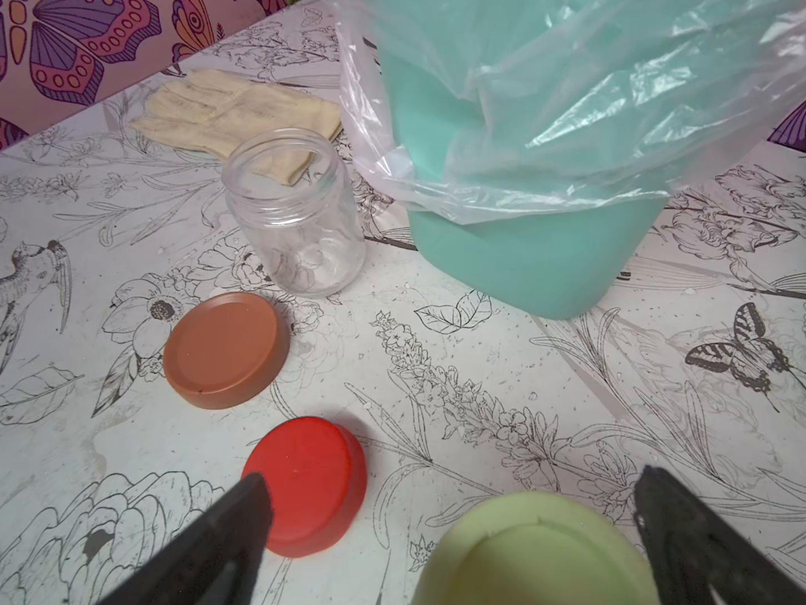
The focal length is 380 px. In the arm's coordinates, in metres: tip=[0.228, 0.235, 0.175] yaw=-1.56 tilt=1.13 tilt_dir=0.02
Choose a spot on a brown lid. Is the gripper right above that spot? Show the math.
Brown lid: at (226, 350)
Where the gripper would land: (456, 516)
Offset right in the image ≈ -0.169 m
Offset up in the image ≈ 0.112 m
Image right, in the arm's axes = (cos(yaw), sin(yaw)) = (cos(-1.56), sin(-1.56)) = (0.011, -1.000)
Image up, in the arm's axes = (-sin(yaw), cos(yaw)) = (1.000, 0.011)
Move = offset right · image right + offset up · image up = -0.169 · (0.011, -1.000) + 0.112 · (1.000, 0.011) = (0.110, 0.170) m
Target = tip + move = (0.228, 0.235) + (0.110, 0.170) = (0.338, 0.405) m
Length of the move = √(0.110² + 0.170²) = 0.202 m
Lined up (within 0.02 m)? 0.202 ≥ 0.02, so no
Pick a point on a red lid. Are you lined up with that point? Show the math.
Red lid: at (308, 484)
Where the gripper would land: (456, 516)
Offset right in the image ≈ -0.086 m
Offset up in the image ≈ 0.029 m
Image right, in the arm's axes = (cos(yaw), sin(yaw)) = (cos(-1.56), sin(-1.56)) = (0.011, -1.000)
Image up, in the arm's axes = (-sin(yaw), cos(yaw)) = (1.000, 0.011)
Move = offset right · image right + offset up · image up = -0.086 · (0.011, -1.000) + 0.029 · (1.000, 0.011) = (0.028, 0.086) m
Target = tip + move = (0.228, 0.235) + (0.028, 0.086) = (0.256, 0.321) m
Length of the move = √(0.028² + 0.086²) = 0.090 m
Lined up (within 0.02 m)? 0.090 ≥ 0.02, so no
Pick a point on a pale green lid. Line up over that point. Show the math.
Pale green lid: at (531, 560)
Where the gripper would land: (456, 516)
Offset right in the image ≈ 0.024 m
Offset up in the image ≈ -0.010 m
Image right, in the arm's axes = (cos(yaw), sin(yaw)) = (cos(-1.56), sin(-1.56)) = (0.011, -1.000)
Image up, in the arm's axes = (-sin(yaw), cos(yaw)) = (1.000, 0.011)
Move = offset right · image right + offset up · image up = 0.024 · (0.011, -1.000) + (-0.010) · (1.000, 0.011) = (-0.010, -0.024) m
Target = tip + move = (0.228, 0.235) + (-0.010, -0.024) = (0.218, 0.211) m
Length of the move = √((-0.010)² + (-0.024)²) = 0.026 m
Already lined up (within 0.02 m)? 0.026 ≥ 0.02, so no
